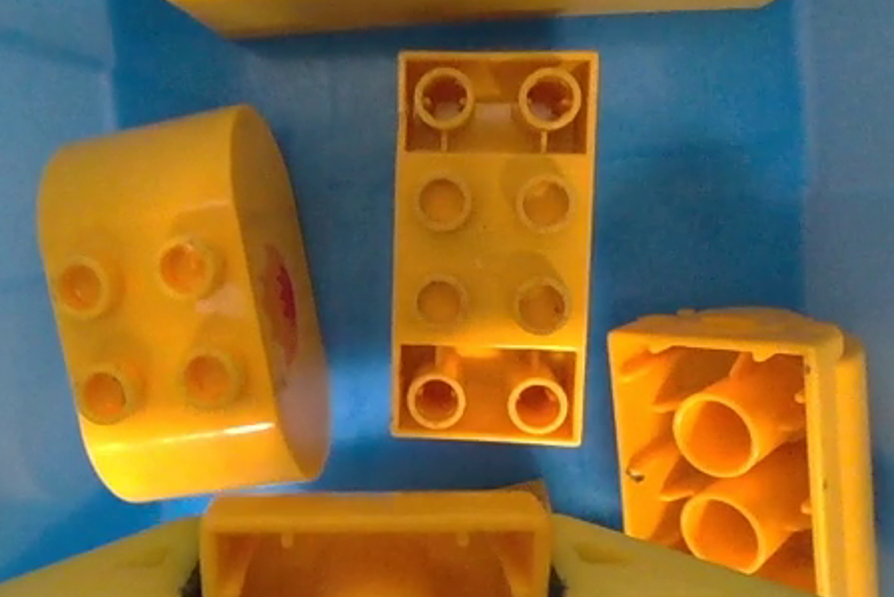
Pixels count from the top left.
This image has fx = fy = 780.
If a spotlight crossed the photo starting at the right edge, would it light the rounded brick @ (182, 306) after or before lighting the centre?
after

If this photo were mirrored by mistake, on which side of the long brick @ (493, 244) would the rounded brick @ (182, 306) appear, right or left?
right

